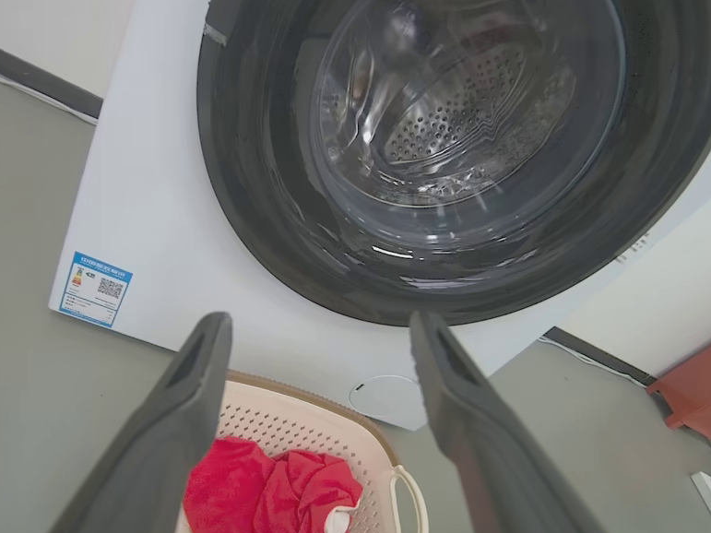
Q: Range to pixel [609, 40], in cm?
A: Looks like 38.6 centimetres.
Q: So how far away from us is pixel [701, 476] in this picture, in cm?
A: The camera is 118.0 centimetres from pixel [701, 476].
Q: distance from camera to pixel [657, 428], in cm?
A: Pixel [657, 428] sits about 128.8 centimetres away.
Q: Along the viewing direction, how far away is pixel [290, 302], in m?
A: Its depth is about 0.557 metres.
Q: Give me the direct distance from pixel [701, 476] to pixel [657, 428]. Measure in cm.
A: About 14.7 centimetres.
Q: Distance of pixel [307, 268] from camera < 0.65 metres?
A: yep
